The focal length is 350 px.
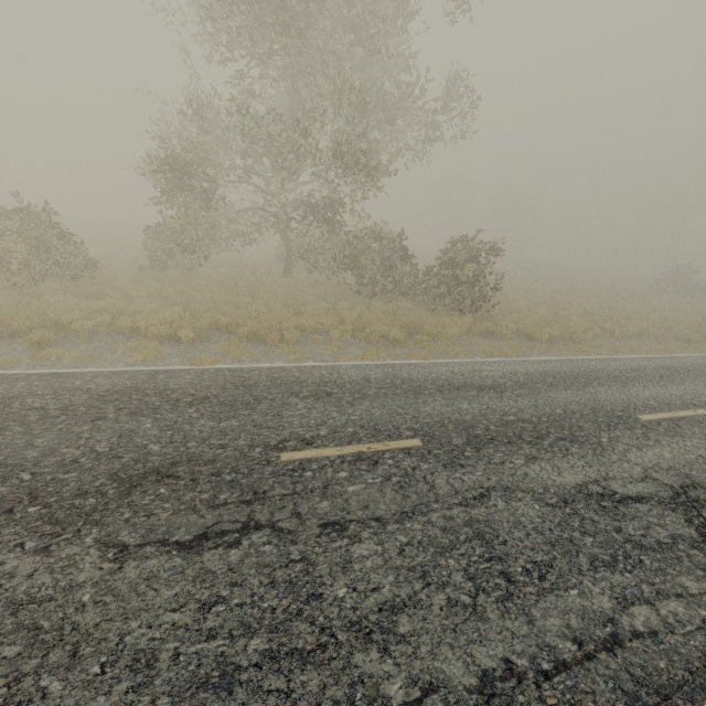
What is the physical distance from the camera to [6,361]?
7203mm

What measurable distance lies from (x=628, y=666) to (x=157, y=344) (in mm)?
10055

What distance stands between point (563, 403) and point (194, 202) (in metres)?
14.3

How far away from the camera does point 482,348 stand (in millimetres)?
11859

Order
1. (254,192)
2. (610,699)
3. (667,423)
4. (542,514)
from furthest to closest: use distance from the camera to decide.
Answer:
(254,192) > (667,423) > (542,514) > (610,699)

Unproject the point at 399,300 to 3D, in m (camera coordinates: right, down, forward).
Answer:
(2.18, -2.44, 16.44)

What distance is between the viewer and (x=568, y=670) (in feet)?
9.61

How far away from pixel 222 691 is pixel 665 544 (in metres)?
5.04

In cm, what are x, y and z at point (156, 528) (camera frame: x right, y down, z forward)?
(-205, 184, 368)

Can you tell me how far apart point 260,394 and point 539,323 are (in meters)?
13.5

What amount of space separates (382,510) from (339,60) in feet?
49.9

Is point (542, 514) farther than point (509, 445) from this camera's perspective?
No

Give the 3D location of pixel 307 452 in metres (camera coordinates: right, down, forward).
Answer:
(-0.66, 1.45, 5.12)

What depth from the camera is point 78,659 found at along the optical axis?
2617 millimetres

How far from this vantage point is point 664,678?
2.96 metres

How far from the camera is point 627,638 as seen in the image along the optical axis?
3.22m

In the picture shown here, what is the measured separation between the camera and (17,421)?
5.13 meters

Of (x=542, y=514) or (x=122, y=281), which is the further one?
(x=122, y=281)

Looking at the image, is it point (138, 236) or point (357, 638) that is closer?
point (357, 638)

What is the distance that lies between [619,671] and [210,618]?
3.47 meters

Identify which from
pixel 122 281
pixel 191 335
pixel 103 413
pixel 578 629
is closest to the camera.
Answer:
pixel 578 629

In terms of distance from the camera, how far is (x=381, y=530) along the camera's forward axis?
13.1ft
